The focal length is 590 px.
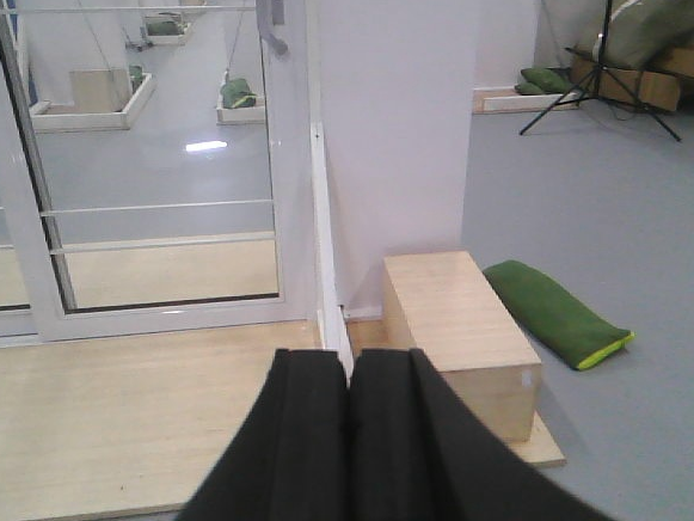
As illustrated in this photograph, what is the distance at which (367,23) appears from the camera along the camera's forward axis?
4.531ft

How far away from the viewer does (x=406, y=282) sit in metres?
1.505

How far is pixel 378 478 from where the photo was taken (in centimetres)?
8.8

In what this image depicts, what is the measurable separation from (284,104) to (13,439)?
971mm

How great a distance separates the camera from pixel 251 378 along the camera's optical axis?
1505 mm

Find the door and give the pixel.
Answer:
[159, 146]

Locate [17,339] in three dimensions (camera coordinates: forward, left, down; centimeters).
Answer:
(163.6, 89.4, 21.5)

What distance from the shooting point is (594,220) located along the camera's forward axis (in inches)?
93.78

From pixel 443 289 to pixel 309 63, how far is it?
25.19 inches

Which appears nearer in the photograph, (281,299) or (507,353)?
(507,353)

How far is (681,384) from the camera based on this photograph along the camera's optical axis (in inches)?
59.53

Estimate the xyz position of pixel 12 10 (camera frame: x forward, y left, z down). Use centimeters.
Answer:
(126.4, 71.9, -53.9)

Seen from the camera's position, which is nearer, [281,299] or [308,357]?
[308,357]

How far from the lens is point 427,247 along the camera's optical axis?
166.8 cm

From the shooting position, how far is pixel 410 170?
1.558 meters

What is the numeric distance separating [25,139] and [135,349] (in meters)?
0.599

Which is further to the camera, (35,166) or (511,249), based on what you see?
(511,249)

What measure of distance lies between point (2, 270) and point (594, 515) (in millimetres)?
1779
